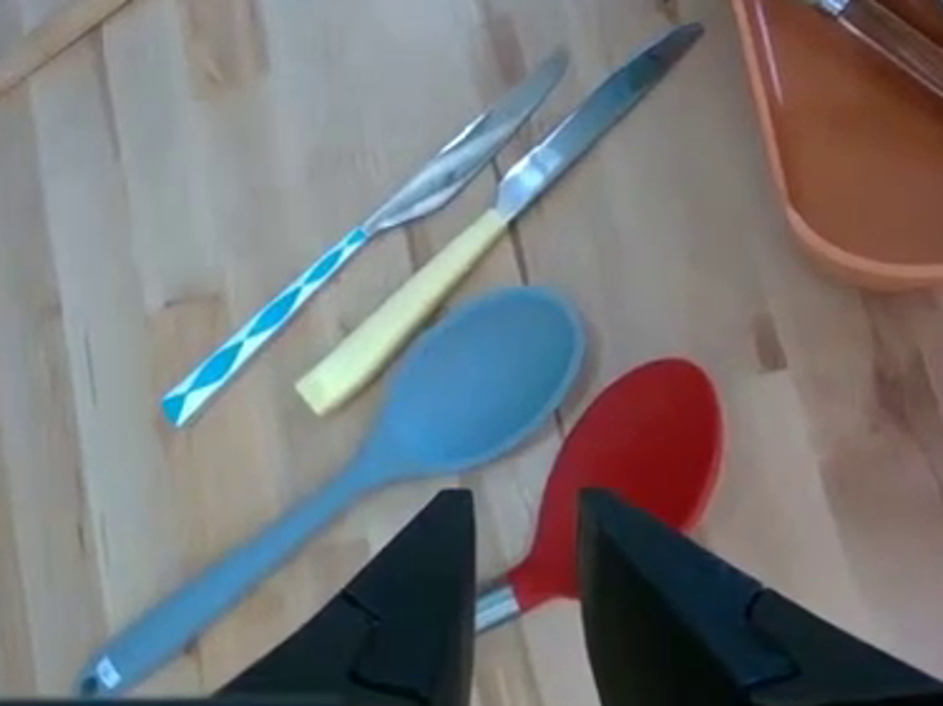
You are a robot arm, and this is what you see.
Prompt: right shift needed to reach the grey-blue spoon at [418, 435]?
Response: No

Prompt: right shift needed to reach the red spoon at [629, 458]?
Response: Yes

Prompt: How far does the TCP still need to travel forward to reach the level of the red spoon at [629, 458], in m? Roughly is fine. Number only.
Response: 0.16

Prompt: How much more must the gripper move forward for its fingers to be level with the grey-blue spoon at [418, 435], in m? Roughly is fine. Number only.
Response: 0.20

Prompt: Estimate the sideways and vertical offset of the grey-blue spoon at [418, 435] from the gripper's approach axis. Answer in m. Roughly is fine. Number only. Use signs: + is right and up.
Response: (-0.03, -0.07)

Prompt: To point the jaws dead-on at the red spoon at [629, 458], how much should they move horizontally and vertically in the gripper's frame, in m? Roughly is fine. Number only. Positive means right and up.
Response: (0.05, -0.06)

